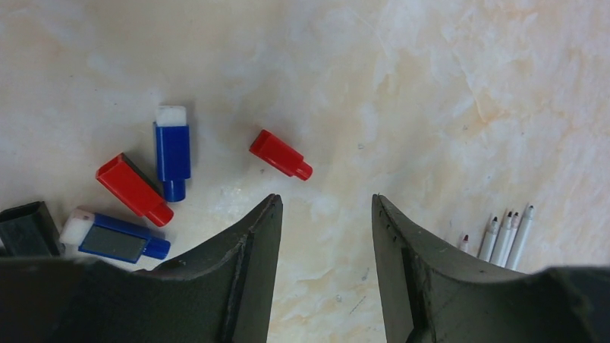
L/R of the white marker at (525, 225) w.r.t. gripper: right
the red pen cap at (118, 175) left or right of hand: left
